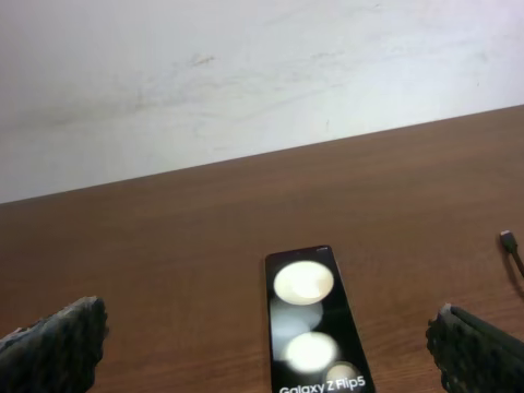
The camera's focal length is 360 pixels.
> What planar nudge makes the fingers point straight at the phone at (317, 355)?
Needs 1.3 inches right and 6.0 inches down to point at the phone.
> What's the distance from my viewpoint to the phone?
Around 10.5 inches.
